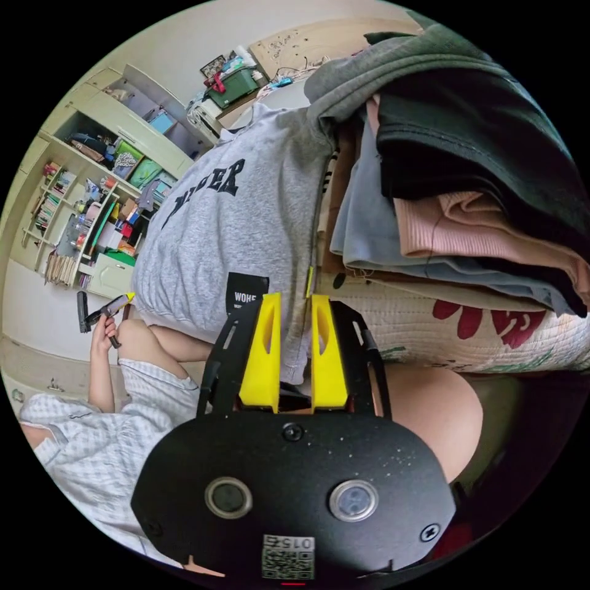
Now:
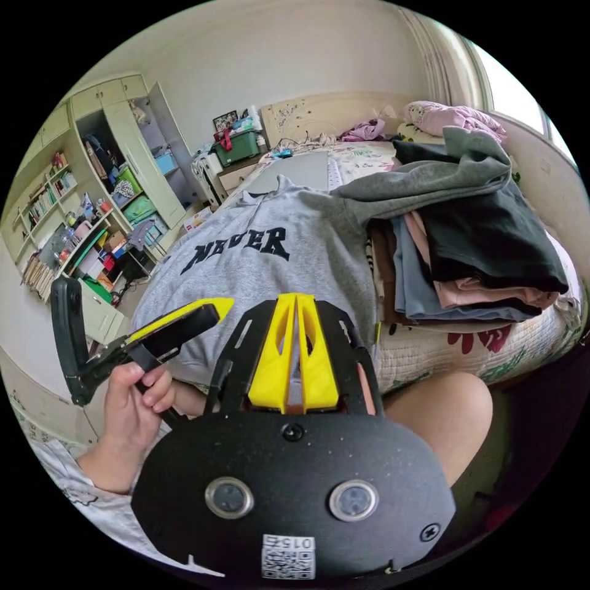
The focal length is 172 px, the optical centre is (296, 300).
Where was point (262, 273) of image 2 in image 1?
[212, 216]
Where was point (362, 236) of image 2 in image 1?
[328, 146]
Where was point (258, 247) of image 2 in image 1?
[217, 186]
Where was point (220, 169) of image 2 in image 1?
[219, 112]
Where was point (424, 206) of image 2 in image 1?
[387, 83]
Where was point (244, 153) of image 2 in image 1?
[241, 91]
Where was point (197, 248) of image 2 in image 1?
[177, 200]
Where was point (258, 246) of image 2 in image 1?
[217, 186]
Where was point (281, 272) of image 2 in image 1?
[221, 211]
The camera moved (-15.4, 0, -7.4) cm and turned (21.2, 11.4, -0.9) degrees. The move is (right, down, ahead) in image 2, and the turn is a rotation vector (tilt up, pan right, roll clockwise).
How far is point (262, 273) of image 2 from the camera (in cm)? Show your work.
Match in image 1: (212, 216)
Lens distortion: too large to triangulate
Depth by eye: about 37.6 cm
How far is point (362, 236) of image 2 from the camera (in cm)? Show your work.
Match in image 1: (328, 146)
Lens distortion: too large to triangulate
Depth by eye: about 36.8 cm
